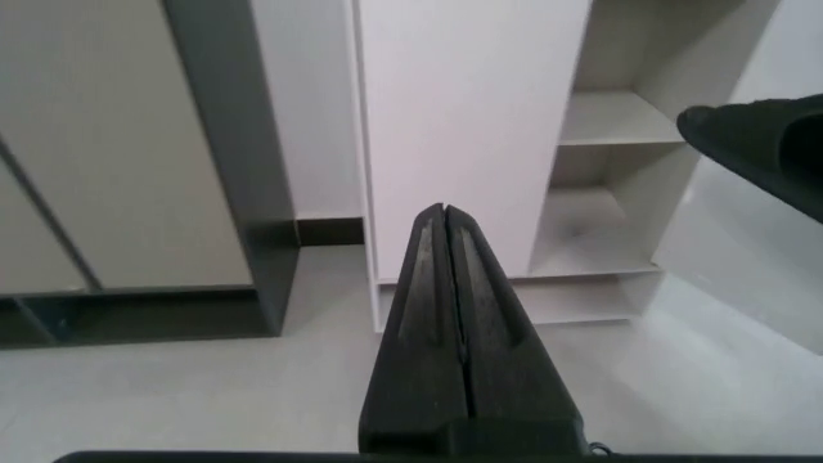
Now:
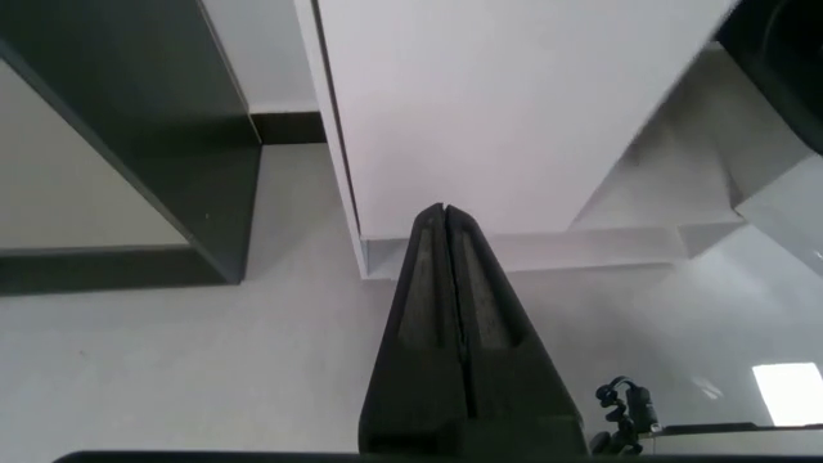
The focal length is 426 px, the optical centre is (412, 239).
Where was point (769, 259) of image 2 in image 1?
[710, 318]
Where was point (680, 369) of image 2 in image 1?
[648, 402]
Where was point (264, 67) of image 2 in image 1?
[310, 185]
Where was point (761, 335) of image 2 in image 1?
[714, 375]
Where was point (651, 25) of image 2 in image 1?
[535, 119]
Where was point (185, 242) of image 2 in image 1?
[250, 282]
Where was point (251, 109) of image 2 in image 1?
[297, 216]
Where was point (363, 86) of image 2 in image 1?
[382, 156]
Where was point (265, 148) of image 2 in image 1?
[302, 249]
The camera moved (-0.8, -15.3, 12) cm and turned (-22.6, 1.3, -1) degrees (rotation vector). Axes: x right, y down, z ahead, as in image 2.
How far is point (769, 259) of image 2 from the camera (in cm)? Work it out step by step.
Match in image 1: (710, 318)
Lens distortion: small
With the camera's turn undone = (710, 318) rotated by (22.6, -1.3, 1) degrees = (697, 153)
Parallax in y = 153 - 259 = -106 px
Pixels from centre = 153 - 239 = -86 px
Depth = (focal length · move down - pixels from centre · move ahead) / parallax = (426 · (-15.3) - (-86) · 12) / (-106) = (-6517.8 - (-1032)) / (-106) = -5485.8 / (-106) = 51.8 cm
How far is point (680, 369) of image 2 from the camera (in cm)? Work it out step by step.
Match in image 1: (648, 402)
Lens distortion: small
With the camera's turn undone = (648, 402) rotated by (22.6, -1.3, 1) degrees = (619, 229)
Parallax in y = 229 - 369 = -140 px
Pixels from centre = 229 - 239 = -10 px
Depth = (focal length · move down - pixels from centre · move ahead) / parallax = (426 · (-15.3) - (-10) · 12) / (-140) = (-6517.8 - (-120)) / (-140) = -6397.8 / (-140) = 45.7 cm
